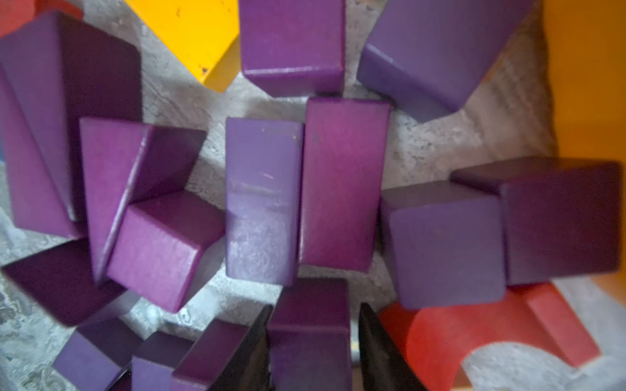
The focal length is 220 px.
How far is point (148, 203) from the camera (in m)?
0.080
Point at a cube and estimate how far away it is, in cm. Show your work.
Location: (264, 144)
Endpoints: (258, 281), (265, 120)
Apparent size = sqrt((265 - 258)**2 + (281 - 120)**2) = 161 px
Actual size ~ 6.0 cm
Depth = focal length * actual size / apparent size = 220 * 6.0 / 161 = 8.2 cm
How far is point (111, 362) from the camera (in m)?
0.109
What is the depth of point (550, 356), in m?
0.096
